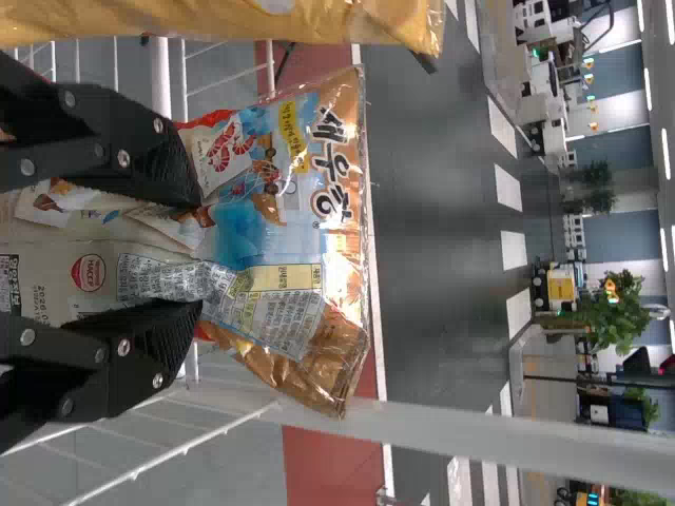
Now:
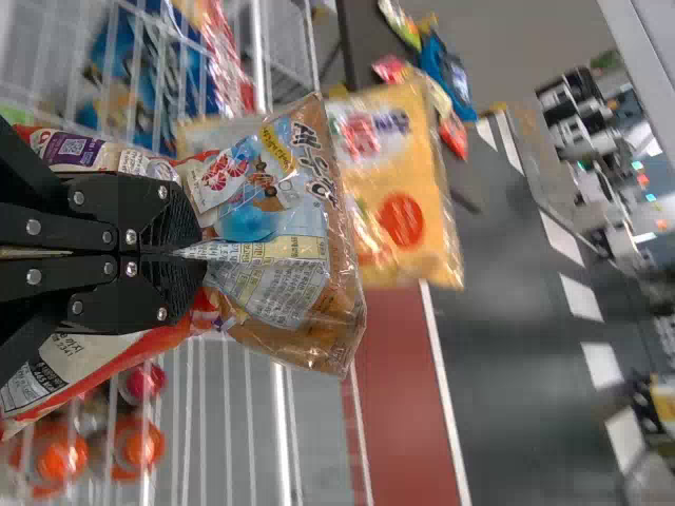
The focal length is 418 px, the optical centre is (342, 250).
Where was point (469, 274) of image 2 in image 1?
[411, 151]
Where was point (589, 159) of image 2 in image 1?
[544, 47]
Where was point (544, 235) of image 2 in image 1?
[488, 123]
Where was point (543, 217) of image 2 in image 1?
[490, 104]
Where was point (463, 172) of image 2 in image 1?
hidden
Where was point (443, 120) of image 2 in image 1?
out of view
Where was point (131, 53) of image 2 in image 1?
out of view
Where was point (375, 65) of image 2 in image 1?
out of view
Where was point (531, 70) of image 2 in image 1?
out of view
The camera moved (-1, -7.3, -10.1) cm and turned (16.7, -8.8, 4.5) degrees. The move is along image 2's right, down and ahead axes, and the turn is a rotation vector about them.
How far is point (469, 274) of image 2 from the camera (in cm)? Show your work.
In image 1: (411, 151)
Lens distortion: small
With the camera's turn undone = (411, 151) rotated by (-16.7, 8.8, -4.5) degrees = (473, 266)
Shift in y = 266 - 274 = -8 px, too small to triangulate
Depth by eye: about 332.4 cm
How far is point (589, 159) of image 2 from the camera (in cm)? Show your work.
In image 1: (544, 47)
Lens distortion: small
With the camera's turn undone = (544, 47) rotated by (-16.7, 8.8, -4.5) degrees = (592, 155)
Shift in y = 155 - 159 = -4 px, too small to triangulate
Depth by eye: about 695.6 cm
